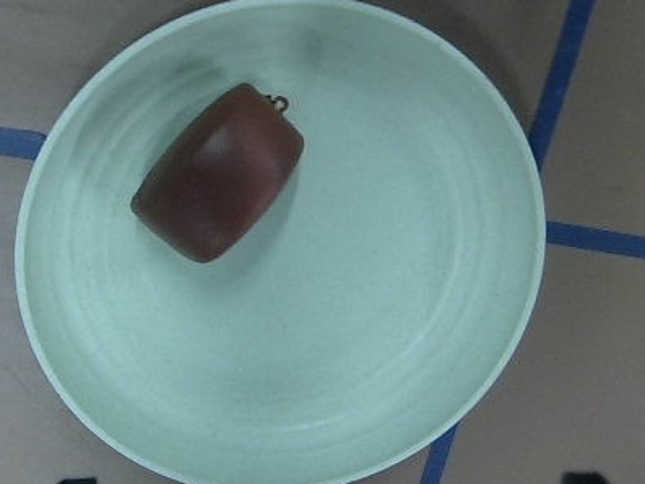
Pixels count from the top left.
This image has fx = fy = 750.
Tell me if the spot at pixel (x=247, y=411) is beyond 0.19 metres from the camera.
yep
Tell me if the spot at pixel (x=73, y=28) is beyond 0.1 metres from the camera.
yep
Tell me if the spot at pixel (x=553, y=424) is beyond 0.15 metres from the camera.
yep
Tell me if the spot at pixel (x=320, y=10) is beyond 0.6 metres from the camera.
nope
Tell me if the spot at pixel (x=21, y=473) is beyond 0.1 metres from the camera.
yep
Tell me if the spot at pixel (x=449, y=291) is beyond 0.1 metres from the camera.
yep
